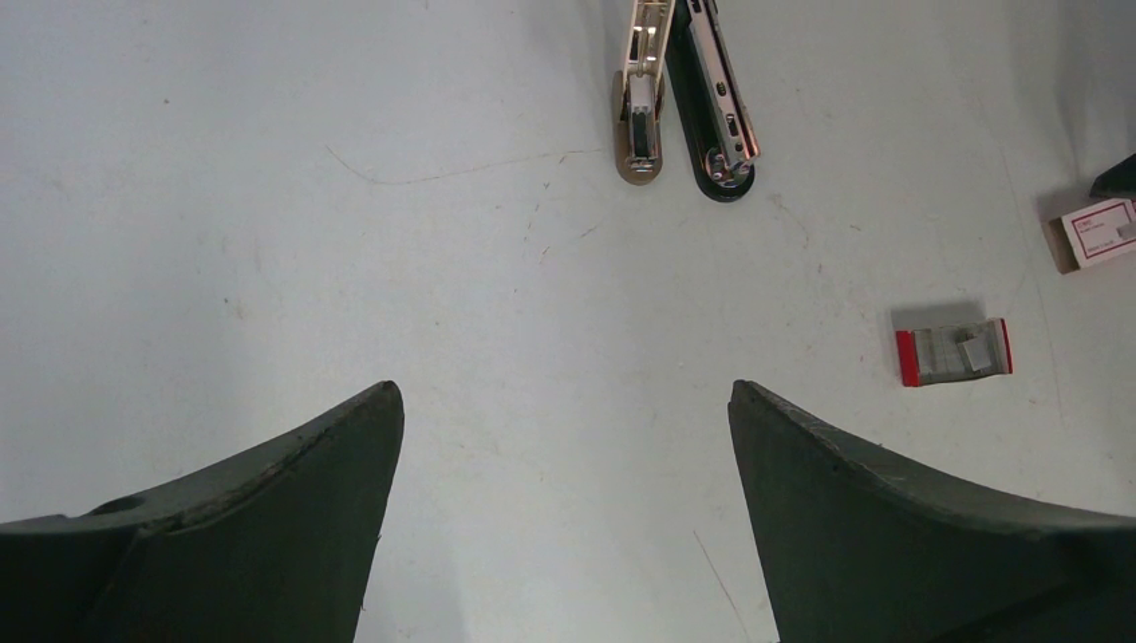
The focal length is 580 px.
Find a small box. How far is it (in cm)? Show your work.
Location: (1091, 235)
Opposite edges: (1086, 207), (1105, 260)
Size in the image = sqrt((1105 - 1086)**2 + (260 - 207)**2) = 56 px
Physical size ~ 3.8 cm
Depth = focal length * physical size / size in the image = 580 * 3.8 / 56 = 39.4 cm
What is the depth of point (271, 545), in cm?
8.4
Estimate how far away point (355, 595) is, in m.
0.116
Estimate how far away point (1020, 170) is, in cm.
38.7
